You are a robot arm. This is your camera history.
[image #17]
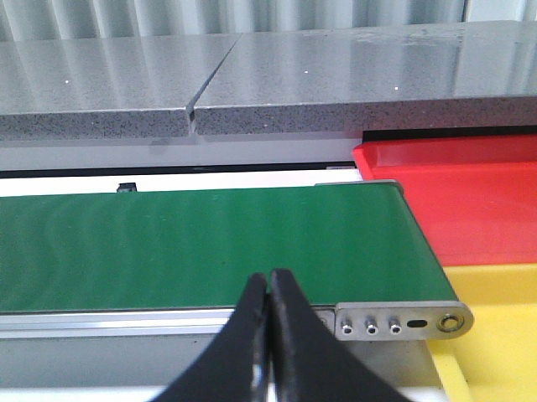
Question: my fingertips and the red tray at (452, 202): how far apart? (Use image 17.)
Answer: 41.5 centimeters

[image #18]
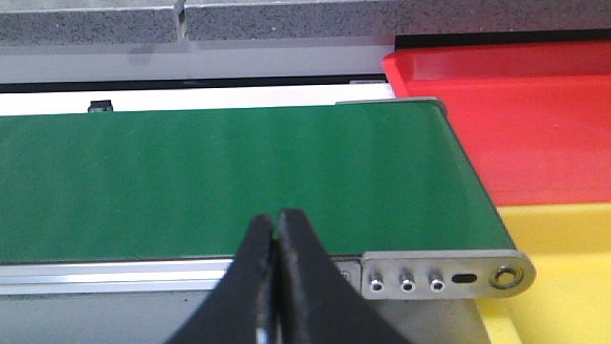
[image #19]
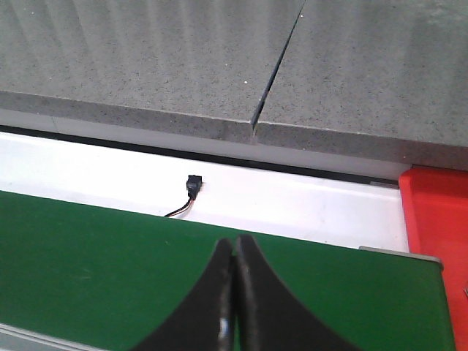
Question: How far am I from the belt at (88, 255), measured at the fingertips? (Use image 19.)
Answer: 30.5 centimeters

